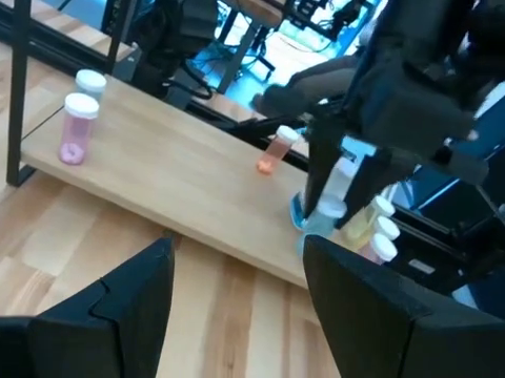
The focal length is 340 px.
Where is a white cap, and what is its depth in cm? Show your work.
Position in the image: (81, 105)
Opposite edges: (64, 103), (98, 108)
Apparent size = √((98 - 64)² + (108 - 103)²) = 34 px
Actual size ≈ 2.6 cm
Distance from the camera = focal length × actual size / apparent size = 340 × 2.6 / 34 = 26.0 cm
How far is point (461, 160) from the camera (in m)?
0.252
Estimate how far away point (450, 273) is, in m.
0.557
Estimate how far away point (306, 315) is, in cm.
36.0
